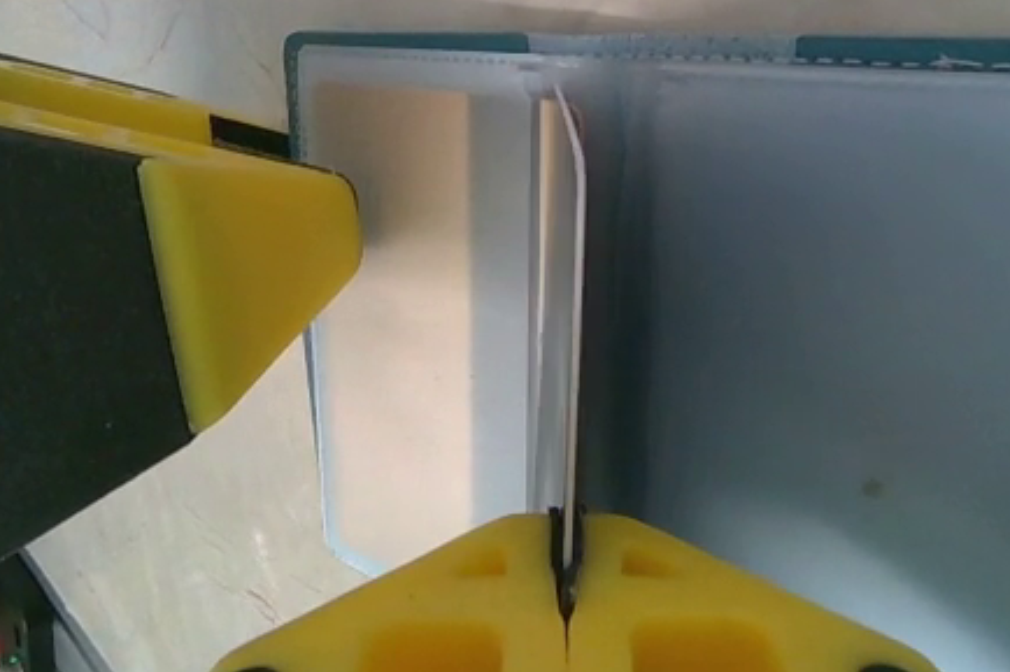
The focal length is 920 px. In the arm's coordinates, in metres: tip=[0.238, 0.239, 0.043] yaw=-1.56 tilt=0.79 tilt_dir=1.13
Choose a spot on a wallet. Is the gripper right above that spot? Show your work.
Wallet: at (936, 363)
Going straight down, the gripper lands at: (720, 479)
Offset right in the picture: about 0.026 m
Offset up in the picture: about 0.020 m
Picture right, in the arm's axes = (cos(yaw), sin(yaw)) = (cos(-1.56), sin(-1.56)) = (0.011, -1.000)
Picture up, in the arm's axes = (-sin(yaw), cos(yaw)) = (1.000, 0.011)
Move = offset right * picture right + offset up * picture up = 0.026 * (0.011, -1.000) + 0.020 * (1.000, 0.011) = (0.020, -0.026) m
Target = tip + move = (0.238, 0.239) + (0.020, -0.026) = (0.258, 0.213) m
Distance to move = sqrt(0.020^2 + (-0.026)^2) = 0.033 m
Lined up (within 0.02 m)? 0.033 >= 0.02, so no
